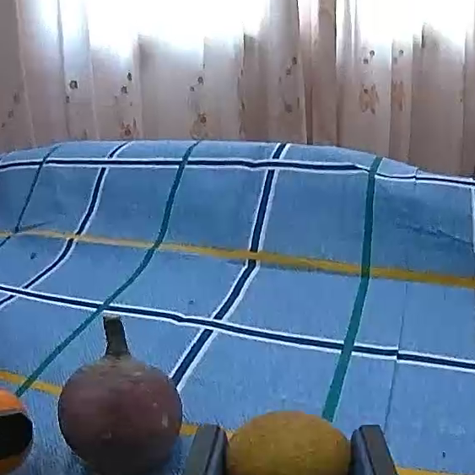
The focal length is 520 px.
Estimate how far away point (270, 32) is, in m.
1.270
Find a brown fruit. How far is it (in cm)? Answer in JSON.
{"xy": [116, 409], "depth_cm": 18.2}
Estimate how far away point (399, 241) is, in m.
0.335
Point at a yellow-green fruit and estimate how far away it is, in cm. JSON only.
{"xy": [285, 462], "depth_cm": 10.6}
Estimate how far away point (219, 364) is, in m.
0.263
